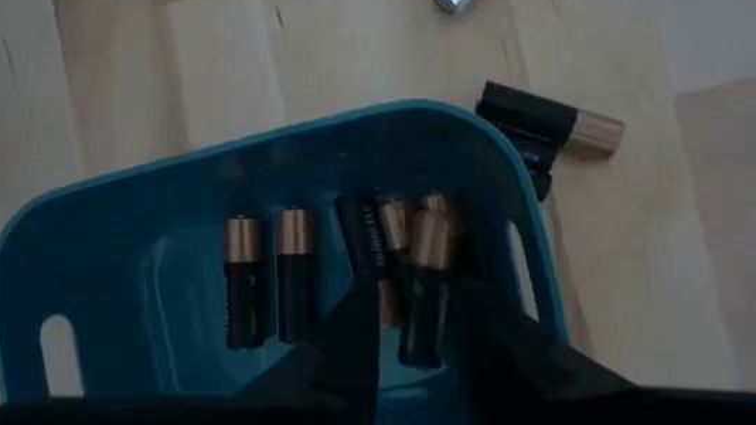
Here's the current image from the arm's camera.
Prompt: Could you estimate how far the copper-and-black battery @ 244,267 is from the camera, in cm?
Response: It's roughly 16.9cm from the lens.

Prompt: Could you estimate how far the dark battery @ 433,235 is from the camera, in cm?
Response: It's roughly 15.5cm from the lens.

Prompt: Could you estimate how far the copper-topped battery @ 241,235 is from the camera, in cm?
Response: It's roughly 16.9cm from the lens.

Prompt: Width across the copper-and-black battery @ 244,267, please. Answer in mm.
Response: I'd put it at 14mm.

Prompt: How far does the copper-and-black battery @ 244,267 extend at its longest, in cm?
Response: Roughly 4.8cm.

